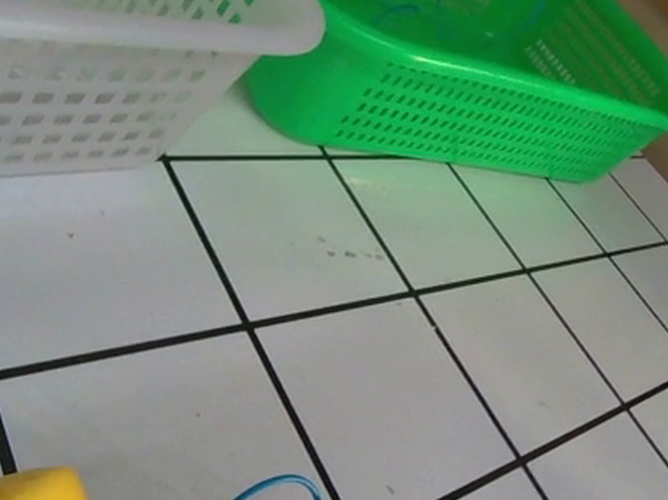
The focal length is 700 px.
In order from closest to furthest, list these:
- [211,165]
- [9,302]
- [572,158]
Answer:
1. [9,302]
2. [211,165]
3. [572,158]

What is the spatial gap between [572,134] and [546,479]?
0.24 meters

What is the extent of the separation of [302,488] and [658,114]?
329 mm

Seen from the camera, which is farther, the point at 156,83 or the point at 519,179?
the point at 519,179

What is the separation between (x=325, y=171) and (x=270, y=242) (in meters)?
0.07

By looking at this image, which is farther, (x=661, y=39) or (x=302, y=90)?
(x=661, y=39)

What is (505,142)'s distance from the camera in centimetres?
43.8

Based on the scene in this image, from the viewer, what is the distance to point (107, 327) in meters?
0.27

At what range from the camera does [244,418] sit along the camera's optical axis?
27.1 centimetres

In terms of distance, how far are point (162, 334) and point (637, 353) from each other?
29.5 centimetres

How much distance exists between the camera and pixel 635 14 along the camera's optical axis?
71.5cm

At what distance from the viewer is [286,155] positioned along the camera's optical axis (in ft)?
1.28

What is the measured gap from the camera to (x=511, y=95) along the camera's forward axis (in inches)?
15.48

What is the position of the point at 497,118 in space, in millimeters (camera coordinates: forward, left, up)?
(410, -98, 79)

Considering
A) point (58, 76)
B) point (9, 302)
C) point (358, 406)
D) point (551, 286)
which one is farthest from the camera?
point (551, 286)

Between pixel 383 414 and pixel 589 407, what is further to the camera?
pixel 589 407

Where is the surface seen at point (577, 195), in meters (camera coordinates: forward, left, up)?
(0.526, -0.191, 0.043)

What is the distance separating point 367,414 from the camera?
297mm

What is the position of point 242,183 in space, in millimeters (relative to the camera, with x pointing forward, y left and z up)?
(360, 45, 34)

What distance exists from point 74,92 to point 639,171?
524 millimetres

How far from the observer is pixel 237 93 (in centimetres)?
40.8

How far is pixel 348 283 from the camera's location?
0.35m

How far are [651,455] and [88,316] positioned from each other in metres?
0.29
